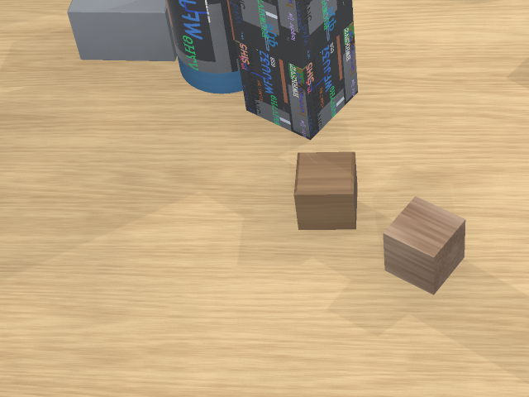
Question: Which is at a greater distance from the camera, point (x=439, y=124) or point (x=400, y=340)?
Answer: point (x=439, y=124)

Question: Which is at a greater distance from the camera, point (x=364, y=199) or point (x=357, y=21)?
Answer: point (x=357, y=21)

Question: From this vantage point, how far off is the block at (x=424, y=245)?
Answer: ~0.524 metres

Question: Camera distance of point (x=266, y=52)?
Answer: ~0.589 metres

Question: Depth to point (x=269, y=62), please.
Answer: ~0.593 metres

